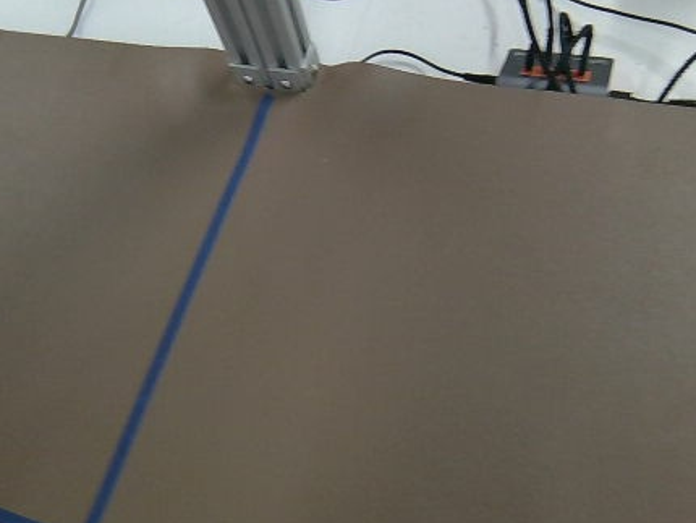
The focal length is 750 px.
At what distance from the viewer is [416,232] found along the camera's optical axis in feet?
1.75

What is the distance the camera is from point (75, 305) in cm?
55.5

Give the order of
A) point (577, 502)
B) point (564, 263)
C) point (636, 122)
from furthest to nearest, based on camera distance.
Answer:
point (636, 122), point (564, 263), point (577, 502)

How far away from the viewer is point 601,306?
1.600 feet

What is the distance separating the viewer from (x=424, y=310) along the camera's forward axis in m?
0.51

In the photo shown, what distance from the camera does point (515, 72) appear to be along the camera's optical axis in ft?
2.19

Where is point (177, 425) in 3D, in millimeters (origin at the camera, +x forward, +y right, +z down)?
(501, -116, 111)

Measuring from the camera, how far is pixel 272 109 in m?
0.60

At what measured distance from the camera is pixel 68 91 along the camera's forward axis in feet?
2.14

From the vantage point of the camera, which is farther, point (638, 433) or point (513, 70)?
point (513, 70)

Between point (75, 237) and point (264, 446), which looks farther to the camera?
point (75, 237)

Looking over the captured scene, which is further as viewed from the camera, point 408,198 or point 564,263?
point 408,198

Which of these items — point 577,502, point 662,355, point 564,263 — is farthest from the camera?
point 564,263

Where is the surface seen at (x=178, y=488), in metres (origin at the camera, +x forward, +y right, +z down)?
(0.482, -0.110, 0.148)

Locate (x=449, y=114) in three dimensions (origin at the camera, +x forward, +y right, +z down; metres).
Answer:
(0.570, 0.076, -0.111)

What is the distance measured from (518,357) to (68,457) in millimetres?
310

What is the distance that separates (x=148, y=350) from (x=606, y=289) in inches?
12.41

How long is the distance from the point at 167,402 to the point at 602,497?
0.930ft

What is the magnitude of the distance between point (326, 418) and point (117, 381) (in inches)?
6.08

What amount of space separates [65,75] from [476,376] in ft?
1.48

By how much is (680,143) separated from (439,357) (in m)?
0.23

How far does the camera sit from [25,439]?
51.5cm

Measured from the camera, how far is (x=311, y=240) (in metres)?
0.54
